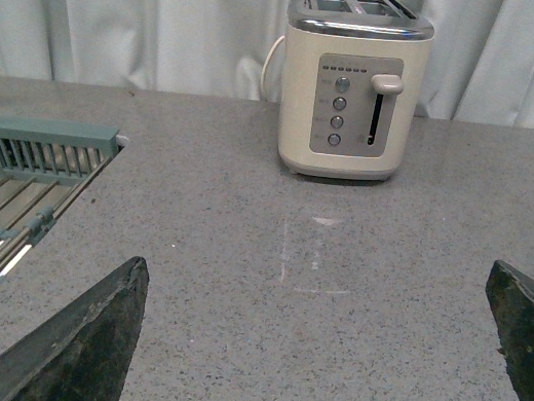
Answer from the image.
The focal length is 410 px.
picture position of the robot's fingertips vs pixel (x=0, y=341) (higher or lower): Higher.
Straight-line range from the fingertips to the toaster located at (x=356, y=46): 13.5 in.
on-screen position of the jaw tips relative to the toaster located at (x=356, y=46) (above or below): Below.
